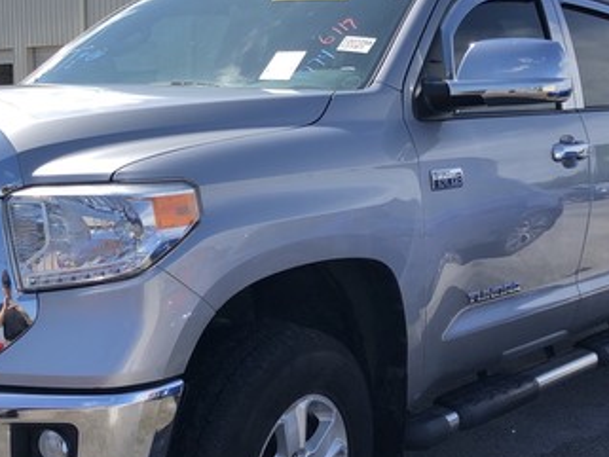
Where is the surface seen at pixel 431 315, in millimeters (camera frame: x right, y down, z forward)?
(420, 291, 3397)

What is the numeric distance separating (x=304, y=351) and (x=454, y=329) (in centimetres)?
88

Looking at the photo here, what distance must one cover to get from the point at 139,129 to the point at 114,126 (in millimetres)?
65

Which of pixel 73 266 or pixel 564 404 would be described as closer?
pixel 73 266

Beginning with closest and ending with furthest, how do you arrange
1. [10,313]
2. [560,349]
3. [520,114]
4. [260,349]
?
[10,313]
[260,349]
[520,114]
[560,349]

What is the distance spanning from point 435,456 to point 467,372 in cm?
99

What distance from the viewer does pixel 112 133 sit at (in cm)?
263

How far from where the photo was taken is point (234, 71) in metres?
3.72

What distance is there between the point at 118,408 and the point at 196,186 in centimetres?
59

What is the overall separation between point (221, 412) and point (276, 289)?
0.63m

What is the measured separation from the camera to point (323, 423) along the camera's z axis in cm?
301

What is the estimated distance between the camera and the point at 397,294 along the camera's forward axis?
325cm

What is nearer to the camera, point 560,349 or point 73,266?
point 73,266

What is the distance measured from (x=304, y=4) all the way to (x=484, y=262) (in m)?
1.18

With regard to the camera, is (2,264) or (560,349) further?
(560,349)

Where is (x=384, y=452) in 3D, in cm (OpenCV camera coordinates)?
(27, 77, 348)

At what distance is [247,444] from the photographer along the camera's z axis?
104 inches

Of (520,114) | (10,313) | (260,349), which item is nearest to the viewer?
(10,313)

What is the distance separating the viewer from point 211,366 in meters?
2.69

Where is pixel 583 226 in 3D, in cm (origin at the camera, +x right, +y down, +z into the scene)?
(114, 0, 425)

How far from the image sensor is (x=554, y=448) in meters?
4.75

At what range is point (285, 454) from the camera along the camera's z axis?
113 inches

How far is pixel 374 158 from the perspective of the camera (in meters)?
3.16
